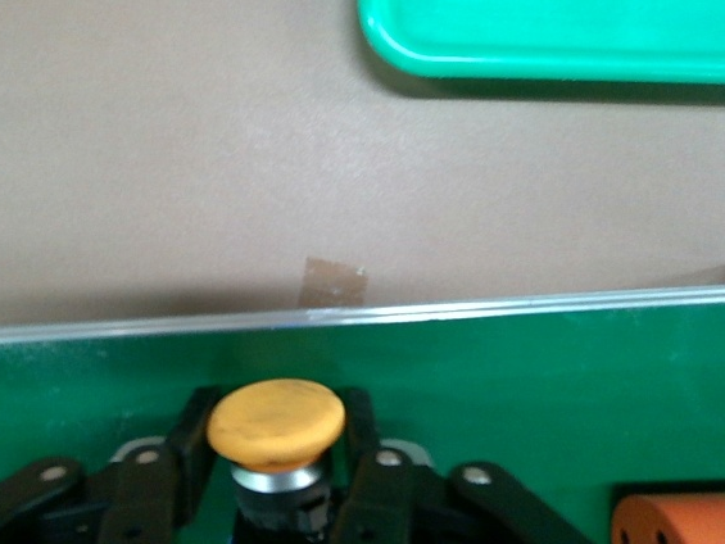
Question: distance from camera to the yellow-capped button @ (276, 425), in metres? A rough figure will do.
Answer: approximately 0.13 metres

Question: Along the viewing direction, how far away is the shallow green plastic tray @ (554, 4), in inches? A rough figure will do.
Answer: approximately 9 inches

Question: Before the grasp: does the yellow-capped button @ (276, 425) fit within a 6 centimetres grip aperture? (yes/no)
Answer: yes

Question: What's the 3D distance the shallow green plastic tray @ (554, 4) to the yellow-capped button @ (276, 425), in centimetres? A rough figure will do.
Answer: approximately 22 centimetres

